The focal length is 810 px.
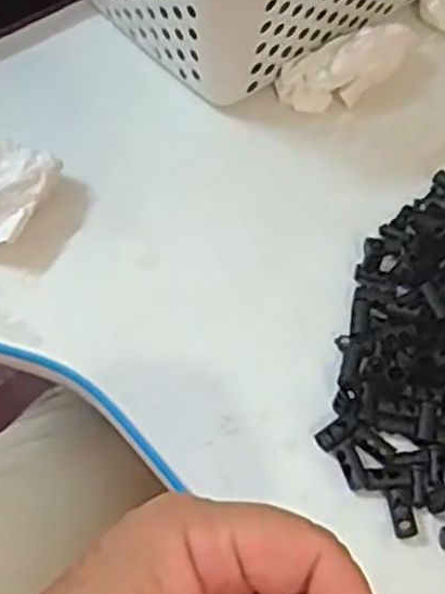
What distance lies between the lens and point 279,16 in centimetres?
40.8

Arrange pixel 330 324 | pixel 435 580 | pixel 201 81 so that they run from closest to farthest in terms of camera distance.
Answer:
pixel 435 580
pixel 330 324
pixel 201 81

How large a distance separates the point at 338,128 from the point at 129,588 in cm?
30.5

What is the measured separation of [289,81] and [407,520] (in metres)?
0.24

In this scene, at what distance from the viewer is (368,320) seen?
37.9 centimetres

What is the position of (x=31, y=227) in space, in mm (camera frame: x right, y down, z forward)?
(-96, -36, 403)

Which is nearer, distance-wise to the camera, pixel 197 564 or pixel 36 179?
pixel 197 564

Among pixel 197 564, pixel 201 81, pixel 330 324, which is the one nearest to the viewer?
pixel 197 564

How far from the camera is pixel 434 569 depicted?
1.076 ft

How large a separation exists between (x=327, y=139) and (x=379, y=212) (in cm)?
5.7

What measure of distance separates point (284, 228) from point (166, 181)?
67mm

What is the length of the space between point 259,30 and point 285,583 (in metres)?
0.28

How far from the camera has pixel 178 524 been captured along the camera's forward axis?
22.3 cm

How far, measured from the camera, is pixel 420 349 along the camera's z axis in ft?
1.20

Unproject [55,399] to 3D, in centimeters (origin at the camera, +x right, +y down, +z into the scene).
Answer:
(-11.0, 6.6, 53.7)

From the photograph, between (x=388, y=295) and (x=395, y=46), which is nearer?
(x=388, y=295)

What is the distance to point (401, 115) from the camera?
46.0 cm

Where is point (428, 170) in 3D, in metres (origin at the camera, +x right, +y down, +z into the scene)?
(0.112, -0.069, 0.437)

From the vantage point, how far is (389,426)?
13.89 inches

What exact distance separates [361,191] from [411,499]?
16.4 centimetres

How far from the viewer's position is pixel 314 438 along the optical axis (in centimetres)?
35.1

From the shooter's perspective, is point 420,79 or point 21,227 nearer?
point 21,227

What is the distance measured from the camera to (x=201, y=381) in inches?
14.49
